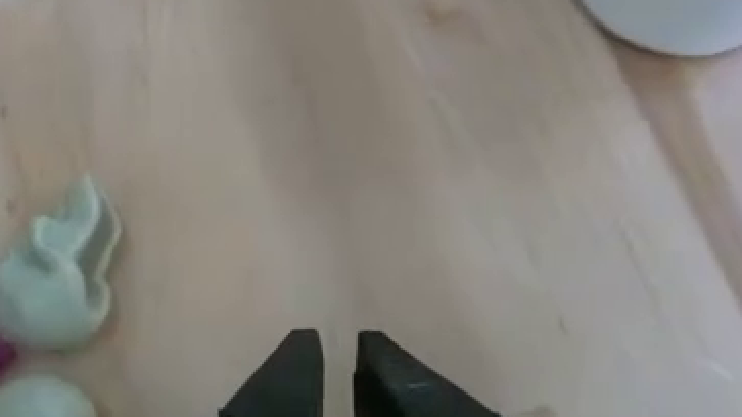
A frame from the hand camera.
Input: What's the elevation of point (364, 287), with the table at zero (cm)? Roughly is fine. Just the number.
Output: 0
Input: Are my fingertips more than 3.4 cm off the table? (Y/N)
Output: N
